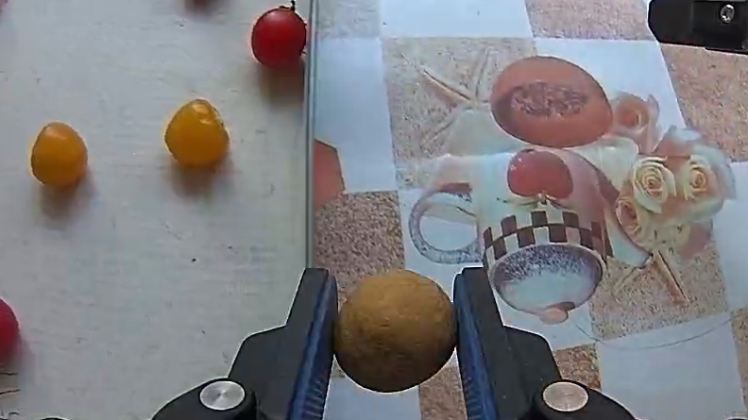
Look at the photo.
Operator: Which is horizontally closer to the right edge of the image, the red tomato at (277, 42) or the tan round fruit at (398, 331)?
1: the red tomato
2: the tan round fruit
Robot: 2
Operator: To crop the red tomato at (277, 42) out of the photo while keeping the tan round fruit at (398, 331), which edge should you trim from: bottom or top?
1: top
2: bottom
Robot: 1
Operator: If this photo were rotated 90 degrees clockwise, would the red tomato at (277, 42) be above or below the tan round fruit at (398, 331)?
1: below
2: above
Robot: 2
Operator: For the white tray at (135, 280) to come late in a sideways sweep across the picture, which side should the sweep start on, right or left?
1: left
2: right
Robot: 2
